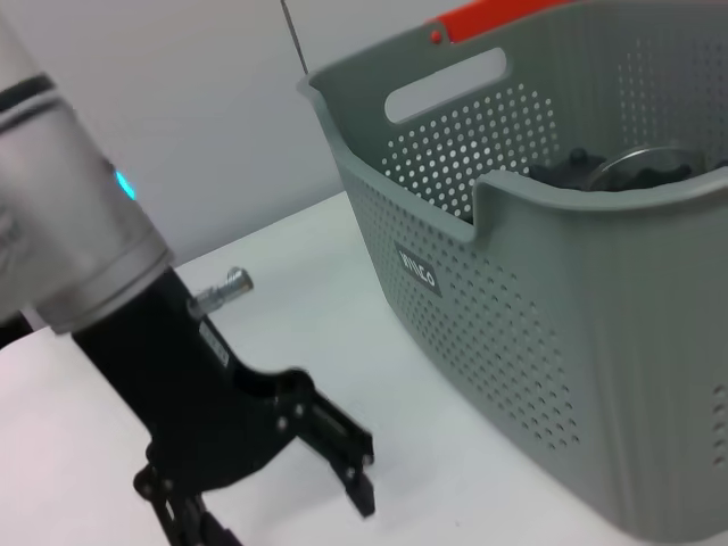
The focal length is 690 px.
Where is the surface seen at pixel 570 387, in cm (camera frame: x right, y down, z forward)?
(8.4, 4.6, 29.1)

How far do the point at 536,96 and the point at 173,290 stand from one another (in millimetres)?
394

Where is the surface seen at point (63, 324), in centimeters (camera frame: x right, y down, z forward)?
(-12.2, 1.9, 27.5)

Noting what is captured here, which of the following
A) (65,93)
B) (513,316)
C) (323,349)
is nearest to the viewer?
(513,316)

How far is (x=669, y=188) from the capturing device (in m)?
0.213

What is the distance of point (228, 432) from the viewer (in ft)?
1.000

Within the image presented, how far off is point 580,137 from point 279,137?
33.0 cm

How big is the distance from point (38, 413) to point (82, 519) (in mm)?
162

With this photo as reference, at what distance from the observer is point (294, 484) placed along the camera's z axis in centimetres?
42.5

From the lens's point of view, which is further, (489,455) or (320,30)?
(320,30)

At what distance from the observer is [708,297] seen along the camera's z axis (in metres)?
0.236

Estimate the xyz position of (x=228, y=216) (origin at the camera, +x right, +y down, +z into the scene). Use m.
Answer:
(-0.162, -0.069, 0.783)

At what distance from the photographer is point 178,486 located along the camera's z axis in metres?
0.311

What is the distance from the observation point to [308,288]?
62.6cm

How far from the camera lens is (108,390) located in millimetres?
582

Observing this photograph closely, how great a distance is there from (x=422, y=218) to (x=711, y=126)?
279 mm

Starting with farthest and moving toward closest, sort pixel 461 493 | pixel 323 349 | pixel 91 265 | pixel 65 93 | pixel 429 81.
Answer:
pixel 429 81 > pixel 65 93 > pixel 323 349 > pixel 461 493 > pixel 91 265

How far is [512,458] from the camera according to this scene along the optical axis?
0.389 meters

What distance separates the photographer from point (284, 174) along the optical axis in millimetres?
786

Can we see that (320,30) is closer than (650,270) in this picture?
No

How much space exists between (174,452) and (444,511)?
0.152m

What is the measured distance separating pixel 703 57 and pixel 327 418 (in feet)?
1.163

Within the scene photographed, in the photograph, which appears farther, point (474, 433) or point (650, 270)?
point (474, 433)
